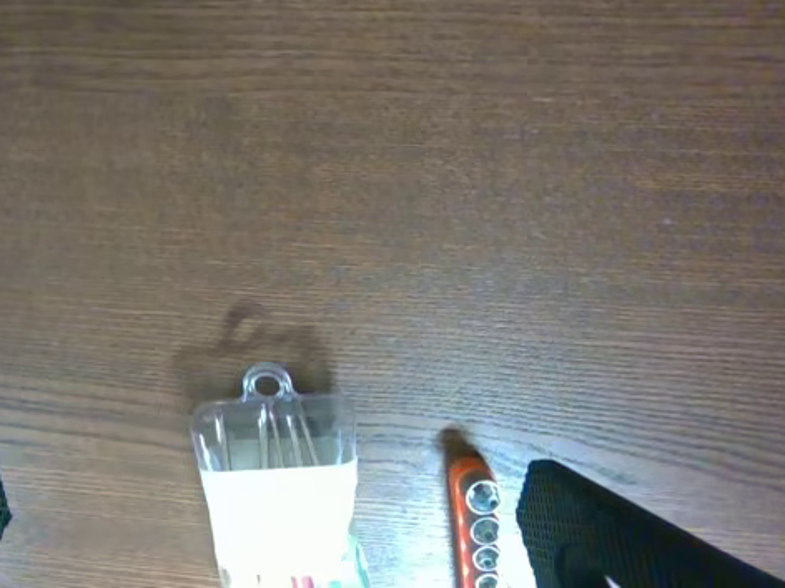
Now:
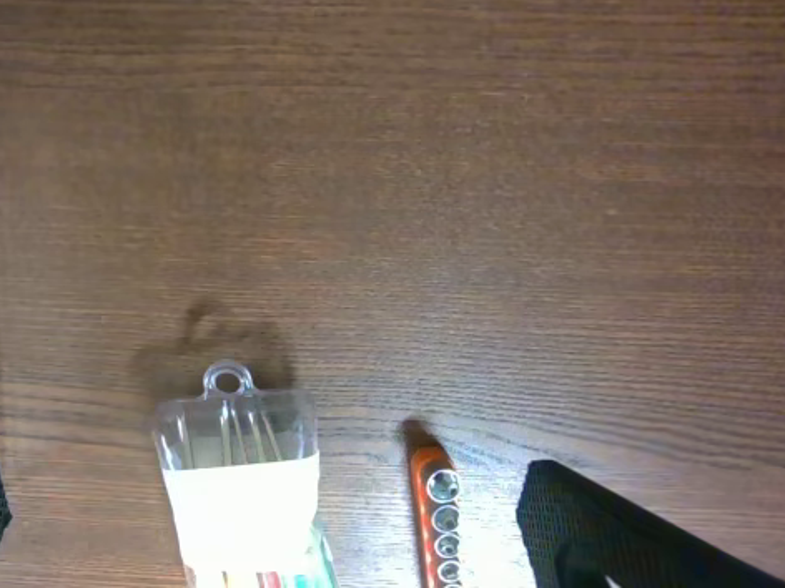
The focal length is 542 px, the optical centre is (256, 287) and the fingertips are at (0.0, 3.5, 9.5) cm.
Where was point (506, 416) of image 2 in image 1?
[549, 428]
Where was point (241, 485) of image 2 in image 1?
[279, 489]
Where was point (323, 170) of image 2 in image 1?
[368, 175]
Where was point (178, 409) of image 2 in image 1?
[217, 411]
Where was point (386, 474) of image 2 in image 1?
[424, 483]
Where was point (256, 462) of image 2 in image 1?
[294, 466]
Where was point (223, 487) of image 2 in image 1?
[261, 490]
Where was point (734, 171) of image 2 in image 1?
out of view
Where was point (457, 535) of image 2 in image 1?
[496, 548]
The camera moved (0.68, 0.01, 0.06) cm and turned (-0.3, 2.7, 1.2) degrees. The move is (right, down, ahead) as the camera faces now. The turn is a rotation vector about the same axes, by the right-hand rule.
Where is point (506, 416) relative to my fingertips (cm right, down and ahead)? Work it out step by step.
Same point in image 1: (549, 428)
Lens distortion: small, but there's too little parallax to triangulate reliably
Estimated depth ≈ 25.2 cm
Right of the camera = (x − centre x) × depth ÷ focal length = (506 − 256) × 25.2 ÷ 542 = 11.6 cm
Down from the camera = (y − centre y) × depth ÷ focal length = (416 − 287) × 25.2 ÷ 542 = 6.0 cm
From the fingertips = (right, down, depth) − fingertips = (11.6, 6.0, 25.2) − (0.0, 3.5, 9.5) = (11.6, 2.5, 15.7) cm
Would the fingertips close on that exact spot? no
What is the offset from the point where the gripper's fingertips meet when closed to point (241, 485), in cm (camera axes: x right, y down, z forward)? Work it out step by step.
Same point in image 1: (279, 489)
Lens distortion: small
Corrected for the turn = (279, 489) rotated by (0.3, -2.7, -1.2) degrees = (258, 485)
Disparity in x = 258 − 241 = 17 px
Pixels from centre = 258 − 256 = 2 px
Depth = (focal length × move right − pixels from centre × move ahead) ÷ disparity = (542 × 0.68 − 2 × 0.06) ÷ 17 = (368.56 − 0.12) ÷ 17 = 368.44 ÷ 17 = 21.7 cm
Right of the camera = (x − centre x) × depth ÷ focal length = (241 − 256) × 21.7 ÷ 542 = -0.6 cm
Down from the camera = (y − centre y) × depth ÷ focal length = (485 − 287) × 21.7 ÷ 542 = 7.9 cm
From the fingertips = (right, down, depth) − fingertips = (-0.6, 7.9, 21.7) − (0.0, 3.5, 9.5) = (-0.6, 4.4, 12.2) cm
Would the fingertips close on that exact spot? no
